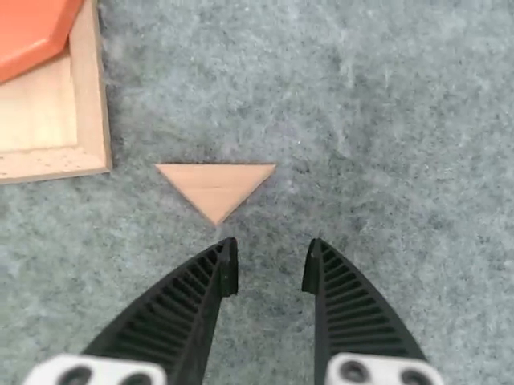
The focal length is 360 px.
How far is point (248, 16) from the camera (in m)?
0.169
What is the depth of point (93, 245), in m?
0.144
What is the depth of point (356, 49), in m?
0.174
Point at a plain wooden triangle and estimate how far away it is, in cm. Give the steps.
Pixel: (215, 184)
Edges: (215, 164), (215, 224)
Size in the image = 224 - 164 = 60 px
Actual size ≈ 2.5 cm
Depth = focal length × actual size / size in the image = 360 × 2.5 / 60 = 15.0 cm
